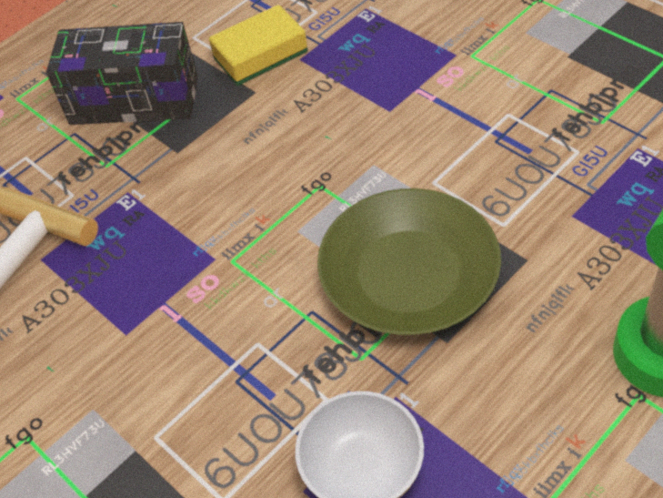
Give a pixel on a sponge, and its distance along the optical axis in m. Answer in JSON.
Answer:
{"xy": [258, 45], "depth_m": 1.026}

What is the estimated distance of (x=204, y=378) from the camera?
812 millimetres

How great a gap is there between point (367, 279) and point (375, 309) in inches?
1.39

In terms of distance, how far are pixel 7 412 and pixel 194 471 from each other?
0.589 ft

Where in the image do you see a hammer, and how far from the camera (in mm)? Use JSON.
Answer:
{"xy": [20, 245], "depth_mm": 896}

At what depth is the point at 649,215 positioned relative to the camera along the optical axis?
2.865 feet

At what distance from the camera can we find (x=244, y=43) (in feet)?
3.38

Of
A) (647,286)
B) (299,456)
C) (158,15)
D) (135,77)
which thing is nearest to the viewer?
(299,456)

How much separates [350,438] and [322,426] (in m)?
0.03

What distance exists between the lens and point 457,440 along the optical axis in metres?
0.76

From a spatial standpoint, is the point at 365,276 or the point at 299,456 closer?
the point at 299,456

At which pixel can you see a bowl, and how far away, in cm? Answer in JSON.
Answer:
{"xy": [359, 451], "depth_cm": 75.3}

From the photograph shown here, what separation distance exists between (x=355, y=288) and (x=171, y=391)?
0.607 feet

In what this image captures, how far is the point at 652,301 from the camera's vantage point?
0.72m

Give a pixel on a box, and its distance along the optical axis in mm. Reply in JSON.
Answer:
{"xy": [124, 73], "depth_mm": 961}

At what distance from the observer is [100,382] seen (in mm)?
820

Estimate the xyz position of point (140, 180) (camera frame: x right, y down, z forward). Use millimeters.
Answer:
(-195, -70, 963)

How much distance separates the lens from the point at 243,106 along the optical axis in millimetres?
1014

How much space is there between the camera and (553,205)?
0.89 metres

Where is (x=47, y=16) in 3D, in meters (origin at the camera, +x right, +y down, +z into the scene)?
(-0.344, -0.281, 1.145)

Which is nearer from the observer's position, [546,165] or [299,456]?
[299,456]
